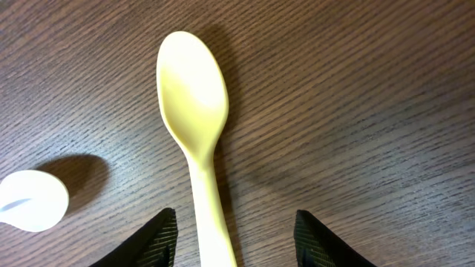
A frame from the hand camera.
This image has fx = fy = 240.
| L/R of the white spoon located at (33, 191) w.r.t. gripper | Left. |
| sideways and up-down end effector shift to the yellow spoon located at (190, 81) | Left 2.2 centimeters, up 4.5 centimeters. |
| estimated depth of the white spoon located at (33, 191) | 13.6 centimeters. |
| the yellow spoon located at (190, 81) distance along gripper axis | 4.3 centimeters. |
